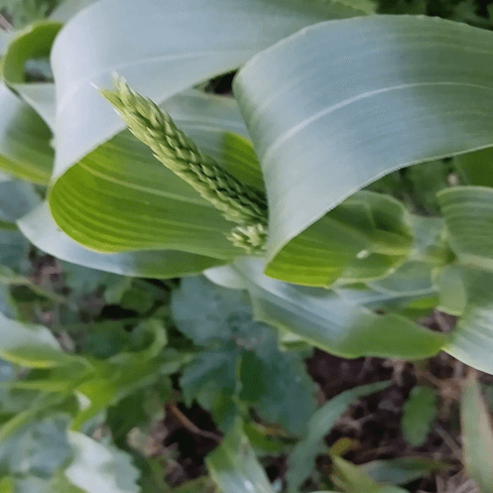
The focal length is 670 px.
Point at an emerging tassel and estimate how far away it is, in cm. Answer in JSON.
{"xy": [193, 165], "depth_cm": 35.7}
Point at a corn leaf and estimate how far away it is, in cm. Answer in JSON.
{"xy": [0, 326], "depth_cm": 60.1}
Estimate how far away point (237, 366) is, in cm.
63.5
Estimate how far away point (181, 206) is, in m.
0.466
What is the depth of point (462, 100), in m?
0.375
